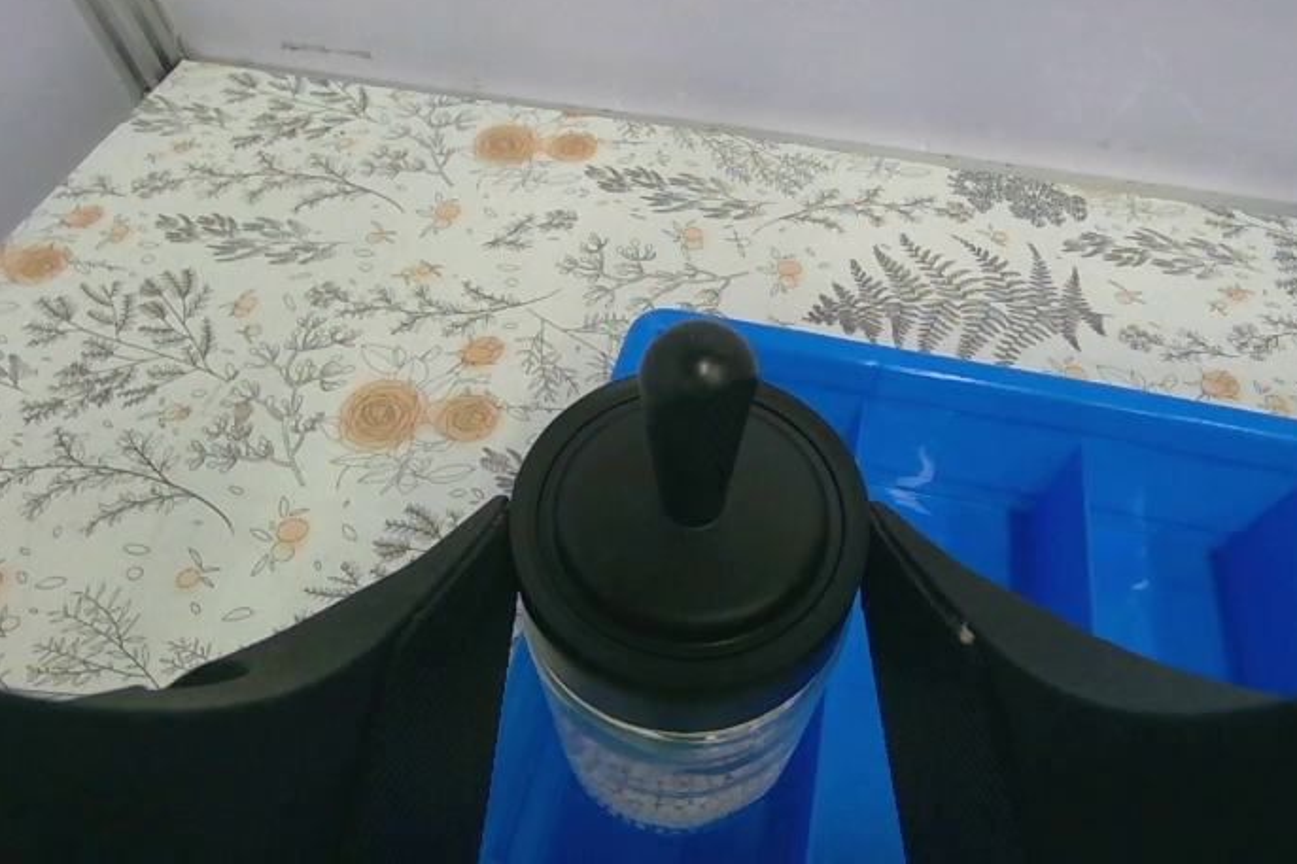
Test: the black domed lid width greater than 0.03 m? Yep
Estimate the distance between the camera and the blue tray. 0.311 m
